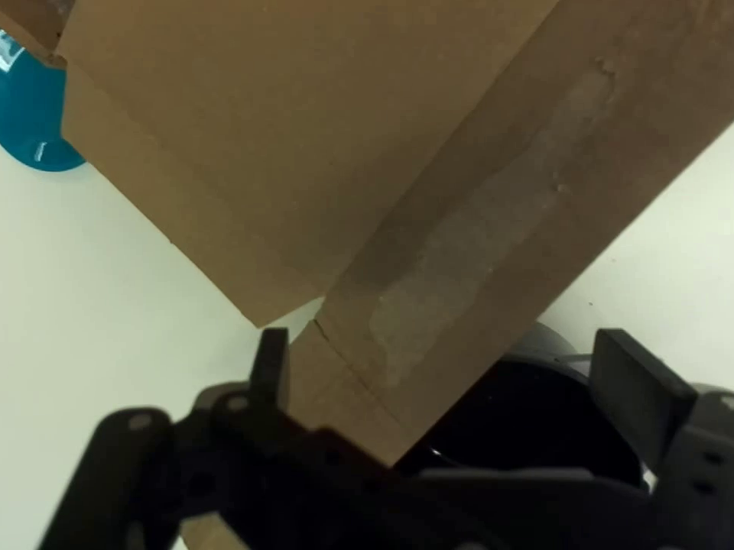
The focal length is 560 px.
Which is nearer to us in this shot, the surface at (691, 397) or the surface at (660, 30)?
surface at (691, 397)

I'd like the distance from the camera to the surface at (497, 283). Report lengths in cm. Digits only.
17.5

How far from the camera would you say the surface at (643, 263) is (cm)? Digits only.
31.1

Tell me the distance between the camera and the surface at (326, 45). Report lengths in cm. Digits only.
19.3

